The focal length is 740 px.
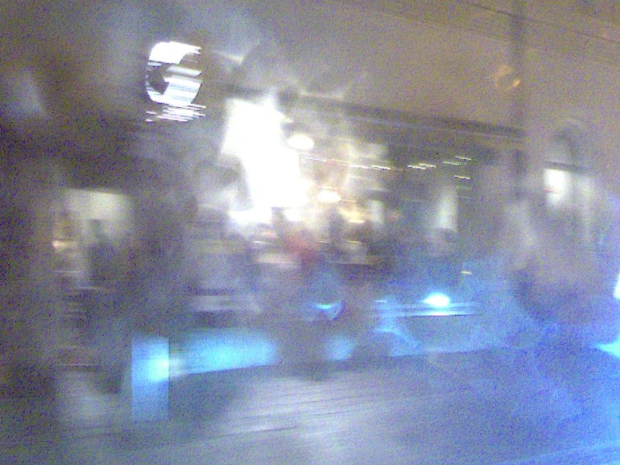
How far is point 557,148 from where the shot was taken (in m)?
15.8

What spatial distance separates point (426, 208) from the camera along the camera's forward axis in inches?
713

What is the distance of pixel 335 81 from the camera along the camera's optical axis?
33.5 ft

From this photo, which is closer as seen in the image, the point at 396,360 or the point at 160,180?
the point at 160,180

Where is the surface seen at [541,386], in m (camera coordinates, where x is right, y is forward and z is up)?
(2.54, 8.86, -1.67)

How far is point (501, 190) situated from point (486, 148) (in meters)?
0.71

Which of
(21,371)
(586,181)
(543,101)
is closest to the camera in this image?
(21,371)

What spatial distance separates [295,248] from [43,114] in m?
3.81

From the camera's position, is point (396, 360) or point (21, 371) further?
point (396, 360)

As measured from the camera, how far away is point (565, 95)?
13.6m

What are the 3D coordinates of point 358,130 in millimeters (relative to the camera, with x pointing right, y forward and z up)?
(635, 10476, 1342)

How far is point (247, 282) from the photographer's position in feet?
28.6

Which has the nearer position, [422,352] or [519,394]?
[519,394]

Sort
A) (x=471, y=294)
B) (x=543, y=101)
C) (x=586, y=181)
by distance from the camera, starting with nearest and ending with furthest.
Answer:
1. (x=471, y=294)
2. (x=543, y=101)
3. (x=586, y=181)

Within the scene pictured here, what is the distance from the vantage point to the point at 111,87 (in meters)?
7.85

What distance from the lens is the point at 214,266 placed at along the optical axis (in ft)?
27.8

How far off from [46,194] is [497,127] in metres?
7.05

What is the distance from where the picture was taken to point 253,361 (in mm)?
9159

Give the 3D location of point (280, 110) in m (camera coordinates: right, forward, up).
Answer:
(-0.39, 9.29, 1.45)

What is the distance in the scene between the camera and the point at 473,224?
12.1 metres

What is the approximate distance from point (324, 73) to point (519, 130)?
4144 millimetres

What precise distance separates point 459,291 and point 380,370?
2.94 metres

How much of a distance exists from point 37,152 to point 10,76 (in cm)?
105
